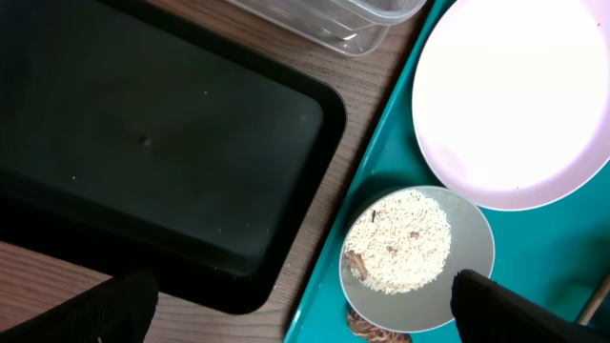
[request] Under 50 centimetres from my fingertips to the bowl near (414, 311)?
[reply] yes
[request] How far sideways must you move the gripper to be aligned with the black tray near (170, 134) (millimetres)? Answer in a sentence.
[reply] To line the gripper up with the black tray near (170, 134), it needs to move 106 millimetres to the left.
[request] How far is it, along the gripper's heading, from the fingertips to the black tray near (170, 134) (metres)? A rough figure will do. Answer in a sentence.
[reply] In the gripper's forward direction, the gap from the tips to the black tray near (170, 134) measures 0.16 metres.
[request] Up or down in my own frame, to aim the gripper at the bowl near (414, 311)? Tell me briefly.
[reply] It's down.
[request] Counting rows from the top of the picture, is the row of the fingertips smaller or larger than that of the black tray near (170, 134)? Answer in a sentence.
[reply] The row number is larger for the fingertips.
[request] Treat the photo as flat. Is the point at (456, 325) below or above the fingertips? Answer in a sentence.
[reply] The point at (456, 325) appears below the fingertips in the photo.
